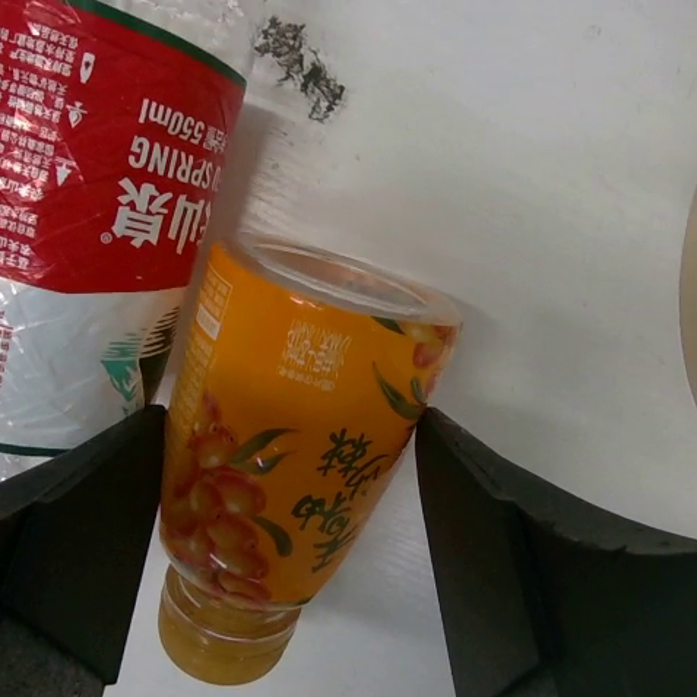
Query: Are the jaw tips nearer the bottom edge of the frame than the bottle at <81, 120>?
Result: Yes.
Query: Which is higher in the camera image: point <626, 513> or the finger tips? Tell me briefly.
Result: In the camera image, the finger tips appear higher than point <626, 513>.
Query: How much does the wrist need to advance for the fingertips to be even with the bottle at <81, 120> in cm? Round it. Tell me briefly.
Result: Approximately 2 centimetres.
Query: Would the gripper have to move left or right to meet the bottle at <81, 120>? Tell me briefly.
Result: Left.
